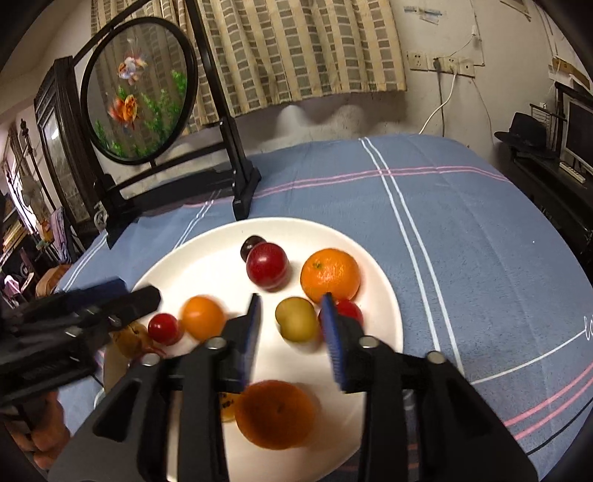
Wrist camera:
Question: which direction does the orange fruit at pixel x=330, y=270 need to be dragged to reach the white plate at pixel x=208, y=265, right or left? Return JSON.
Answer: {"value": "left"}

Question: i need to know: does the orange fruit at pixel x=330, y=270 go farther from the camera or closer to the camera when it's moved to the white plate at pixel x=208, y=265? Return JSON.
Answer: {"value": "farther"}

Question: Is the width of the red fruit at pixel x=268, y=265 smaller than 0.09 m? Return JSON.
Answer: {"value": true}

